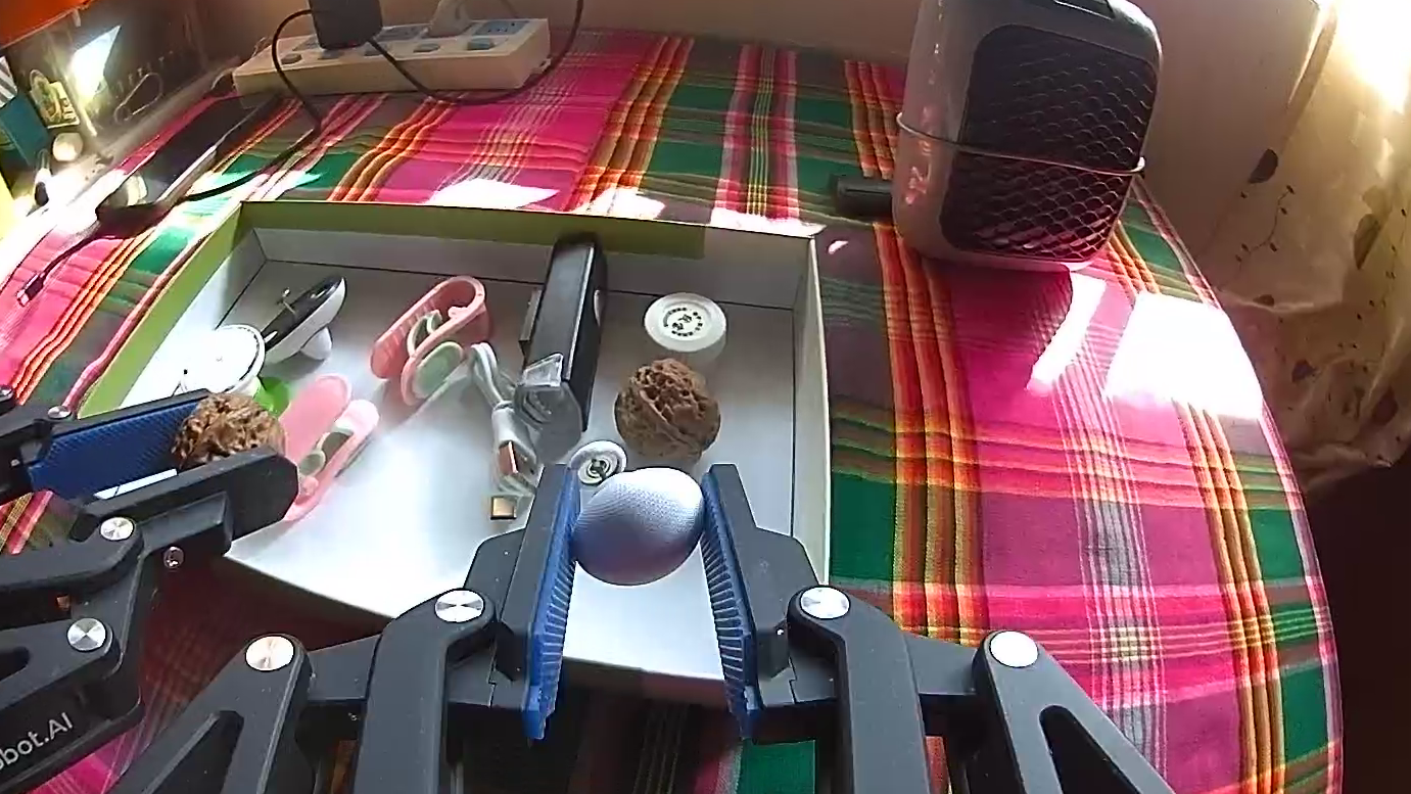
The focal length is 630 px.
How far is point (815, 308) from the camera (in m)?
0.188
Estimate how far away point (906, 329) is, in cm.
22.8
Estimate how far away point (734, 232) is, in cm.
21.1
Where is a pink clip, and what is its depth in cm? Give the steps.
Location: (458, 302)
Opposite edges: (395, 375), (483, 288)
Size in the image = sqrt((483 - 395)^2 + (375 - 288)^2) = 124 px
True size: about 4.4 cm
Distance = focal length * true size / size in the image = 630 * 4.4 / 124 = 22.4 cm
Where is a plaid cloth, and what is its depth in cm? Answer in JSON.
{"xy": [1007, 487], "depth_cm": 17.7}
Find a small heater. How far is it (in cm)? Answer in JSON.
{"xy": [1031, 86], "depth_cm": 18.4}
